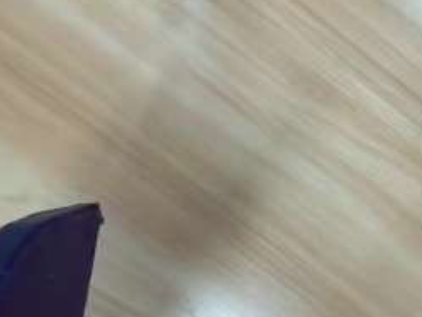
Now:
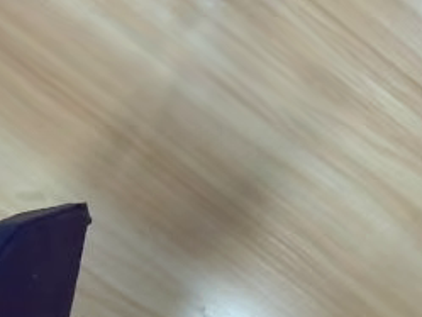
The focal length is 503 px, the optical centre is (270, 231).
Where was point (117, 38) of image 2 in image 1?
[103, 40]
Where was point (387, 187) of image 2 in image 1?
[375, 187]
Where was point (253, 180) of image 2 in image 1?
[241, 182]
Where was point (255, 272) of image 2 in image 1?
[244, 273]
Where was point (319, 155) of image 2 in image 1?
[307, 156]
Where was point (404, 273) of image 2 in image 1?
[392, 273]
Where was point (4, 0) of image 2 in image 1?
out of view
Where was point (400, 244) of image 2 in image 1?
[389, 244]
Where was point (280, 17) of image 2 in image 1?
[266, 19]
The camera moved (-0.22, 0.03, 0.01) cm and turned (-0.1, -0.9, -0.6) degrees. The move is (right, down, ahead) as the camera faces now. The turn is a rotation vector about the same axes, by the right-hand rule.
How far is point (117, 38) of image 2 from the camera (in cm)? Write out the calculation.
Same point in image 1: (103, 40)
Lens distortion: small
Without the rotation = (103, 40) rotated by (0.1, 0.9, 0.6) degrees = (114, 38)
Shift in x = 114 − 117 = -3 px, too small to triangulate
Depth by eye ≈ 30.2 cm
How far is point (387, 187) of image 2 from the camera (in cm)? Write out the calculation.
Same point in image 1: (375, 187)
Lens distortion: small
Without the rotation = (375, 187) rotated by (0.1, 0.9, 0.6) degrees = (384, 187)
Shift in x = 384 − 387 = -3 px, too small to triangulate
Depth by eye ≈ 32.8 cm
